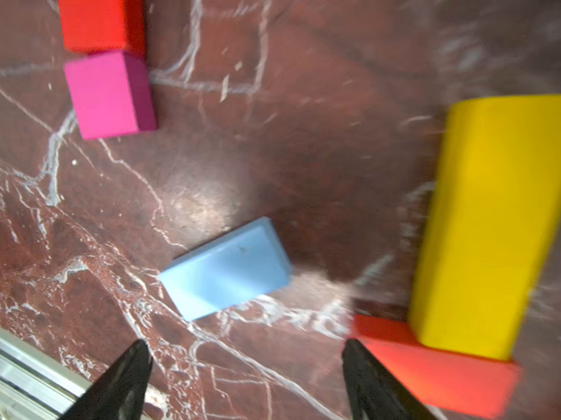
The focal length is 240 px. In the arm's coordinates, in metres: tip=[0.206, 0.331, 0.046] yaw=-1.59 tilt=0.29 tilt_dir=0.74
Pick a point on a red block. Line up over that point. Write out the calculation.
Red block: at (102, 24)
Going straight down, the gripper lands at: (260, 294)
Error right in the picture ≈ -0.061 m
Error up in the picture ≈ 0.116 m
Picture right, in the arm's axes = (cos(yaw), sin(yaw)) = (cos(-1.59), sin(-1.59)) = (-0.019, -1.000)
Picture up, in the arm's axes = (-sin(yaw), cos(yaw)) = (1.000, -0.019)
Move = error right × picture right + error up × picture up = -0.061 × (-0.019, -1.000) + 0.116 × (1.000, -0.019) = (0.117, 0.059) m
Goal = tip + move = (0.206, 0.331) + (0.117, 0.059) = (0.323, 0.390) m
Length of the move = √(0.117² + 0.059²) = 0.131 m
Lined up to begin with (within 0.02 m)? 0.131 ≥ 0.02, so no
